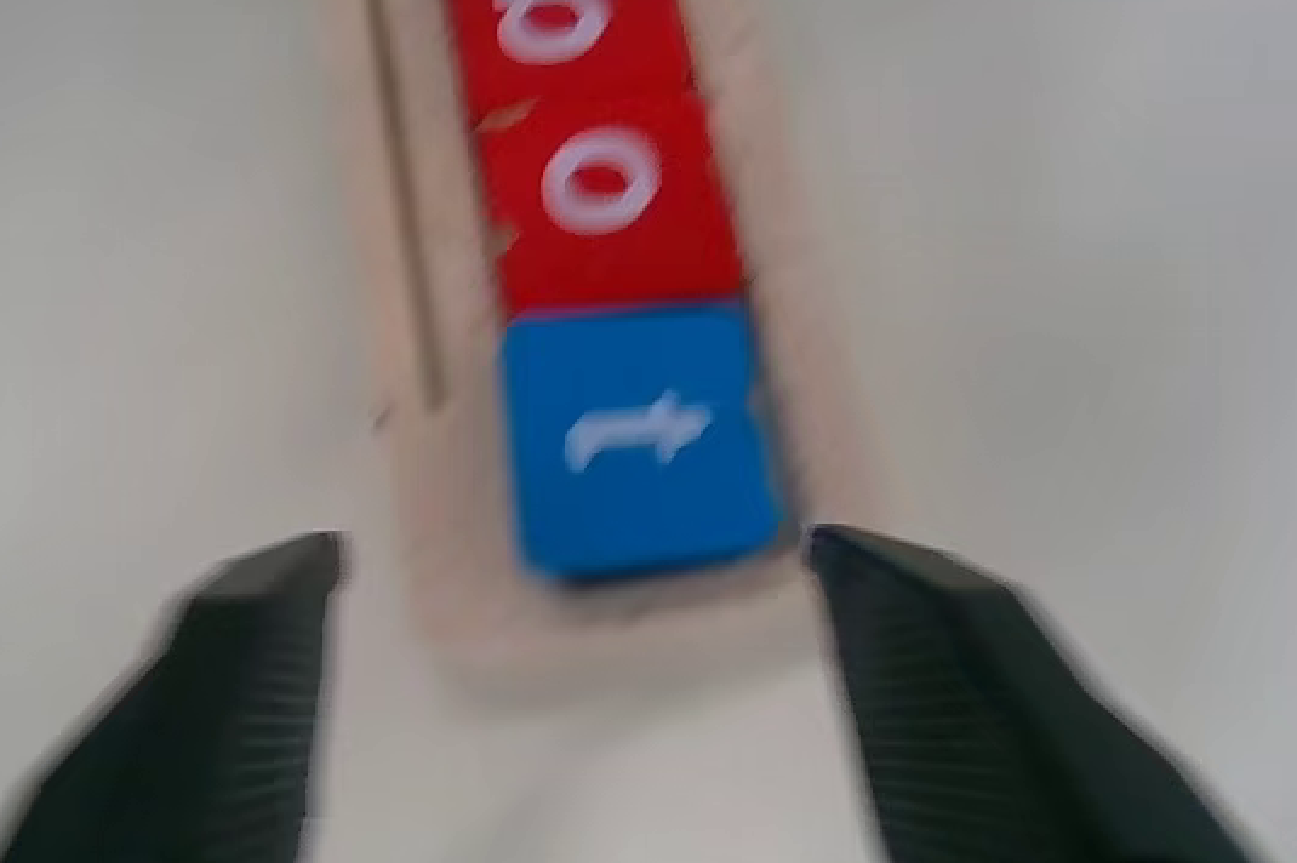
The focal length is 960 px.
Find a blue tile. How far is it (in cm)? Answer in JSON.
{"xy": [633, 435], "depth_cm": 11.3}
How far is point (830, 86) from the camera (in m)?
0.151
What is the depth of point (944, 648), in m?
0.074
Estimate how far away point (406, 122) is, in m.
0.140
